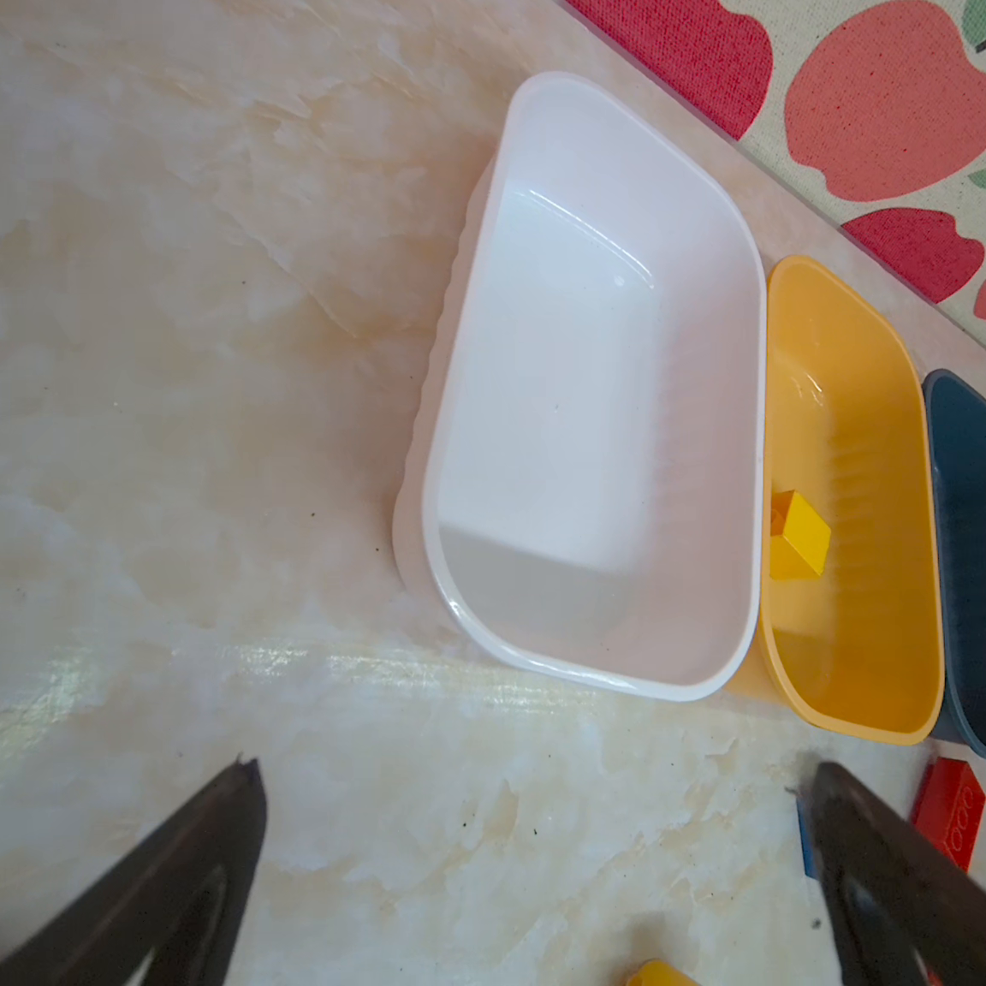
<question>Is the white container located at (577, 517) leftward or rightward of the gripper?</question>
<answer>For the white container located at (577, 517), it's right.</answer>
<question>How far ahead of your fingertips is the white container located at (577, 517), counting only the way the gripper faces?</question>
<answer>7.3 inches from the fingertips.</answer>
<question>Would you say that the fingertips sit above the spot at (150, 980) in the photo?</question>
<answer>Yes.</answer>
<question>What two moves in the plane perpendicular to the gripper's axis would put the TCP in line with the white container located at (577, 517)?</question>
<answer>Go 1.0 inches right and 2.6 inches down.</answer>
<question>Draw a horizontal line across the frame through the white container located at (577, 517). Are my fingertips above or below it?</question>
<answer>The fingertips appear below the white container located at (577, 517) in the frame.</answer>
